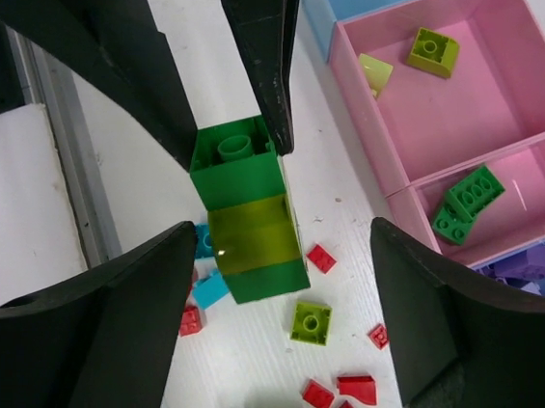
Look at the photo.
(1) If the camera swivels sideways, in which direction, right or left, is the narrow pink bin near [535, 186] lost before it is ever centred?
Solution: left
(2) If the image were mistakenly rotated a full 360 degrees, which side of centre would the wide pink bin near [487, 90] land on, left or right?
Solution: right
